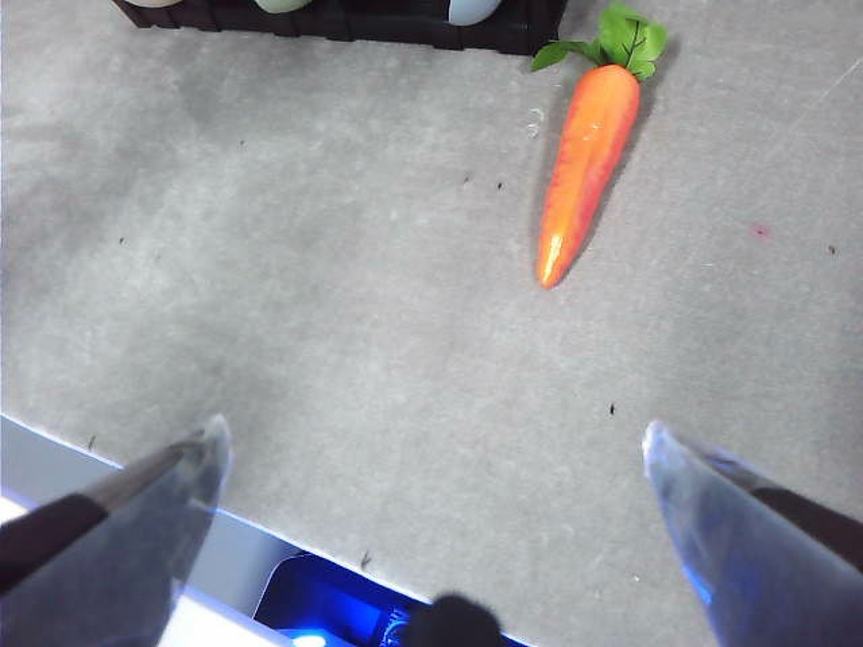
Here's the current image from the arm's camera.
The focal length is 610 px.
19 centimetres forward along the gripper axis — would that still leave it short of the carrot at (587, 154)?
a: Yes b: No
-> a
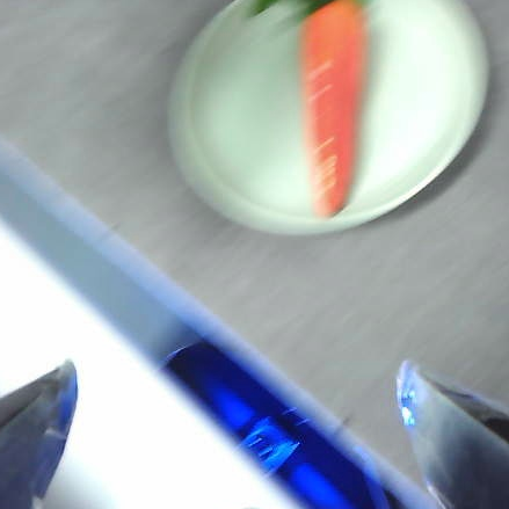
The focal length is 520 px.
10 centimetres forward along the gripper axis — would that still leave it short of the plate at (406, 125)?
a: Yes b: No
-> a
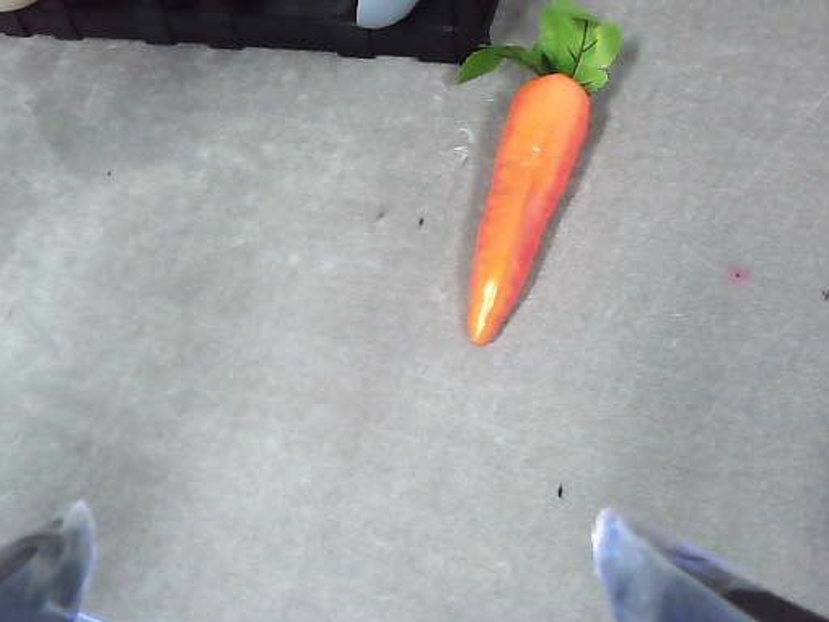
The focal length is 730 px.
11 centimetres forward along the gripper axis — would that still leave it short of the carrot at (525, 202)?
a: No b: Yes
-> b
